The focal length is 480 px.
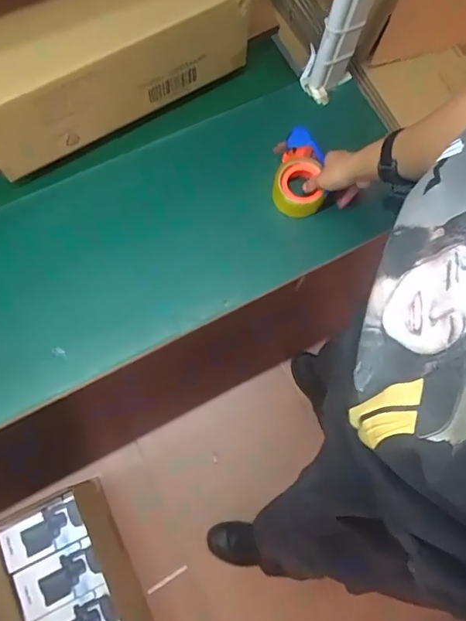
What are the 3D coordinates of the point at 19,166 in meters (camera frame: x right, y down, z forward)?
(-0.342, -0.231, 0.746)

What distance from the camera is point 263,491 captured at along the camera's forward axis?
139.3 cm

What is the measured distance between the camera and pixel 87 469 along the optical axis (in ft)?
4.395

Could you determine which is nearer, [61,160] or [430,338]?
[430,338]

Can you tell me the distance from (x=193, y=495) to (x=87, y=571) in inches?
13.21

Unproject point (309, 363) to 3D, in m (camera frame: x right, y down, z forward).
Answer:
(0.210, 0.144, 1.347)

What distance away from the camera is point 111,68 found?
662 mm

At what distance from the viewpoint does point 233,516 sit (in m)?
1.368

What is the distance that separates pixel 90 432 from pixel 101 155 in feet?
2.679

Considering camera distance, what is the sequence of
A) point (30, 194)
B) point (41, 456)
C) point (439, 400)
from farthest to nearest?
point (41, 456) → point (30, 194) → point (439, 400)

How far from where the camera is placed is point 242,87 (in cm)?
86.6

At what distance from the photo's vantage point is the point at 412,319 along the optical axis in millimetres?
393

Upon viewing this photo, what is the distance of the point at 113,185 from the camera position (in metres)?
0.870

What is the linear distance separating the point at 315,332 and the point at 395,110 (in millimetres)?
647

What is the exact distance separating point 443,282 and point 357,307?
1.087m

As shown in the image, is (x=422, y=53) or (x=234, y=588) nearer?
(x=422, y=53)

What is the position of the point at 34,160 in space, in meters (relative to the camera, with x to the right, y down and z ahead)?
(-0.320, -0.242, 0.751)

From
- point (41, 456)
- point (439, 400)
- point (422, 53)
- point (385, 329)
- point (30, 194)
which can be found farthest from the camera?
point (41, 456)

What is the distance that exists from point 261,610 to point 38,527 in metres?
0.611

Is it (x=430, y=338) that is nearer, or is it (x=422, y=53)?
(x=430, y=338)

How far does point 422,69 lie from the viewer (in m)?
1.001

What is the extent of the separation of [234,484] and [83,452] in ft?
1.424

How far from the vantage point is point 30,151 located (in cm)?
72.7
